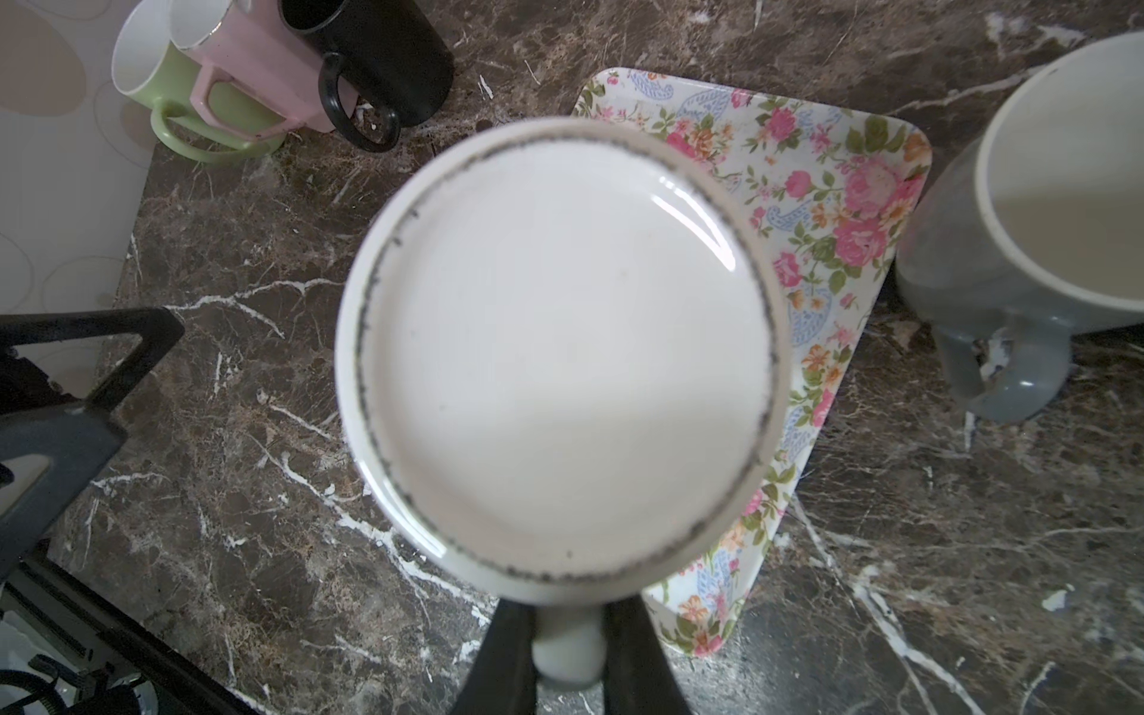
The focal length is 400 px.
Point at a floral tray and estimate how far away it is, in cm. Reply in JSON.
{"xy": [824, 170], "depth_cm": 23.7}
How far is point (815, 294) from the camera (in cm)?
23.0
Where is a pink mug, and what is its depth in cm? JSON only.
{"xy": [232, 36], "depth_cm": 28.2}
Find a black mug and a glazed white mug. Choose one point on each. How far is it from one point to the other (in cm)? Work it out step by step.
Black mug: at (375, 40), depth ≈ 28.1 cm
Glazed white mug: at (562, 353), depth ≈ 6.3 cm
Difference in the image plane ≈ 24.8 cm
Depth difference = 28.1 − 6.3 = 21.8 cm
Distance = √(difference in the image plane² + depth difference²) = √(24.8² + 21.8²) = 33.0 cm
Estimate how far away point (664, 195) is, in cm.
6.5
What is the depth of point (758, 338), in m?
0.065
